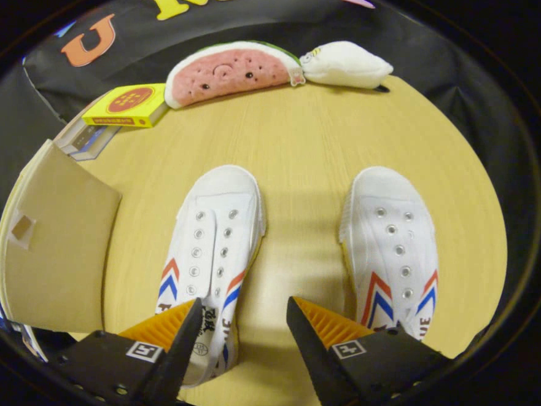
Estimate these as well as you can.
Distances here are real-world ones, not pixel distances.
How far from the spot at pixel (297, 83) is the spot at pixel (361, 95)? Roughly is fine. around 14 centimeters
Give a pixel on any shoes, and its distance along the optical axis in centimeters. (212, 245), 16 centimeters
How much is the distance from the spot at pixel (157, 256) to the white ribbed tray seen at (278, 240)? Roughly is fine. I can't find the white ribbed tray in this picture.
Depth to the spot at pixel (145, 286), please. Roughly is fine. around 18 centimeters
